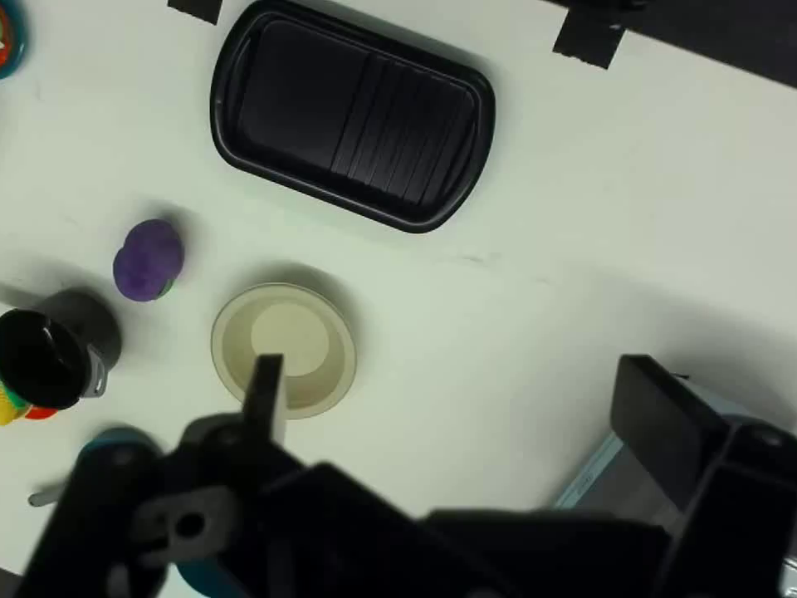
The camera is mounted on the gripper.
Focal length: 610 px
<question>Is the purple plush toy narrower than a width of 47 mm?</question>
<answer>No</answer>
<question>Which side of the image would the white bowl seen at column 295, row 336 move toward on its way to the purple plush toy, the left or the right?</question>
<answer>Left</answer>
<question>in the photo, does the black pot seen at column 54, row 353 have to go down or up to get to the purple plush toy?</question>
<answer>Up</answer>
